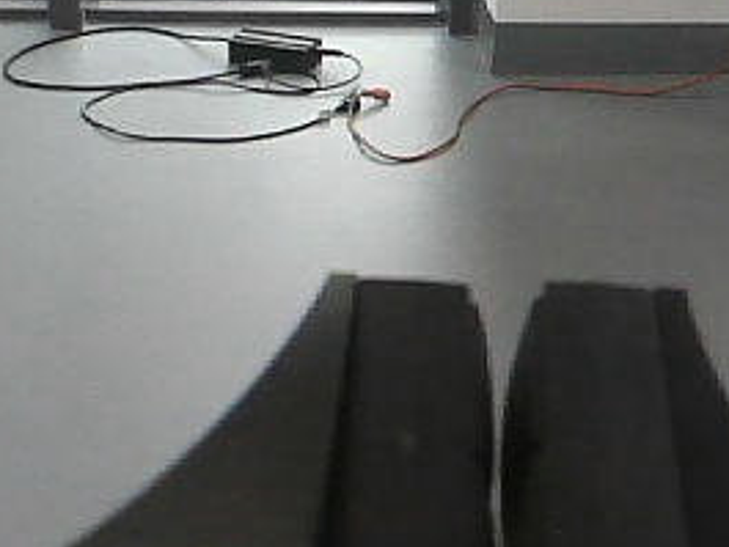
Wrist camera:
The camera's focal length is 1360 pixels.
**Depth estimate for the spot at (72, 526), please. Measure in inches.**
approx. 58.5 inches

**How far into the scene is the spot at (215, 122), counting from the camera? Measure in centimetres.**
approx. 237.6 centimetres

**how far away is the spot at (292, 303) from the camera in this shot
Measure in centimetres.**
approx. 186.3 centimetres

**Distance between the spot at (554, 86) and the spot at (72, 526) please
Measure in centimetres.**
approx. 138.2 centimetres

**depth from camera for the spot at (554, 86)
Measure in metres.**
approx. 2.541 metres

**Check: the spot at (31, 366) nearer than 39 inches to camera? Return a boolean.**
false

